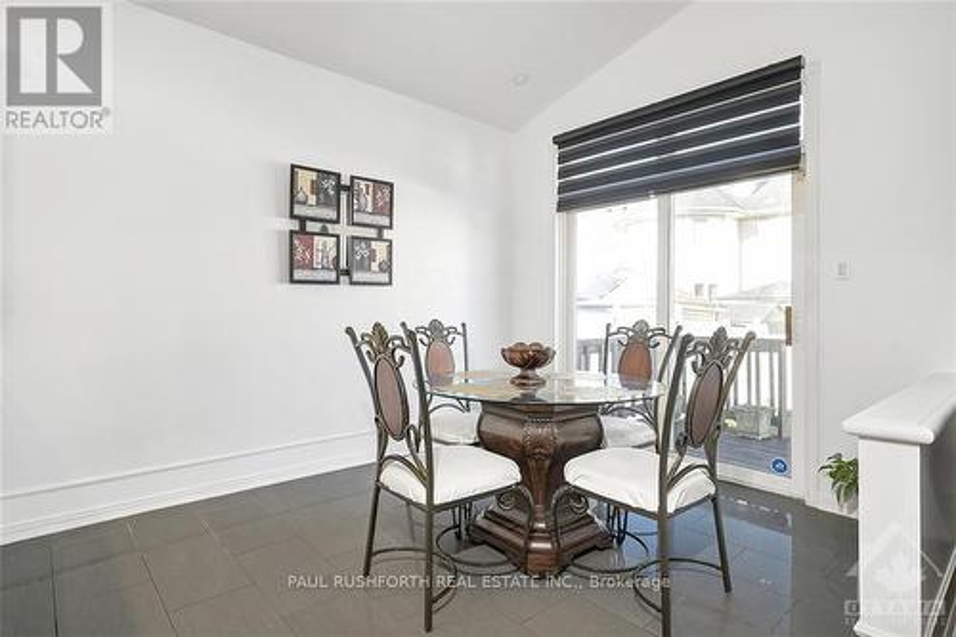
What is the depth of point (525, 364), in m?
2.55
